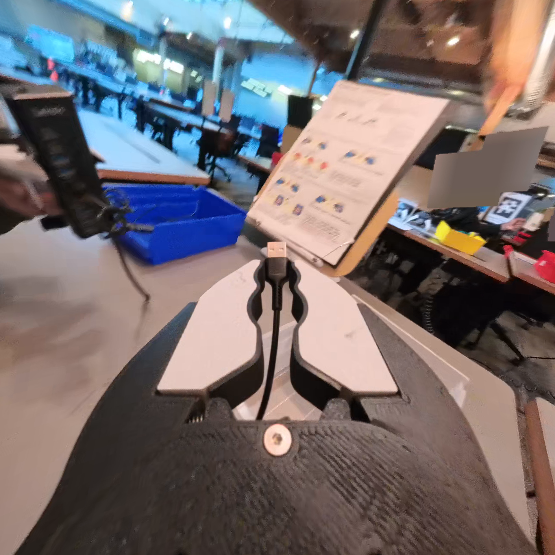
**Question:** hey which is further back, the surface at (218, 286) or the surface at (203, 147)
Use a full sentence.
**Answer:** Measured from the camera, the farther of the surface at (218, 286) and the surface at (203, 147) is the surface at (203, 147).

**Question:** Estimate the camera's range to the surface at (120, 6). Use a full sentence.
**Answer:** Looking through the camera, the surface at (120, 6) is about 445.0 centimeters away.

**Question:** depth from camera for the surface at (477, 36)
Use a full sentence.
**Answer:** Looking through the camera, the surface at (477, 36) is about 402.5 centimeters away.

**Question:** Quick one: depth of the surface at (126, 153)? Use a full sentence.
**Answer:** Measured from the camera, the surface at (126, 153) is 101.8 centimeters away.

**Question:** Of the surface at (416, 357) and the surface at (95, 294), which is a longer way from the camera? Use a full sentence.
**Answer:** For the surface at (416, 357) versus the surface at (95, 294), the deeper object is the surface at (95, 294).

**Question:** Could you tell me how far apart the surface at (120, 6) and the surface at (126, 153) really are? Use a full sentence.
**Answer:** From the surface at (120, 6) to the surface at (126, 153) it is 622.1 centimeters.

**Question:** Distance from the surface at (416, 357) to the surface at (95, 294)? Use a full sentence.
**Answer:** The surface at (95, 294) and the surface at (416, 357) sit about 48.6 centimeters from each other.

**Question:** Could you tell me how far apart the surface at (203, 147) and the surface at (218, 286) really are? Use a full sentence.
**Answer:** The 3D distance between the surface at (203, 147) and the surface at (218, 286) comes to 390.0 centimeters.

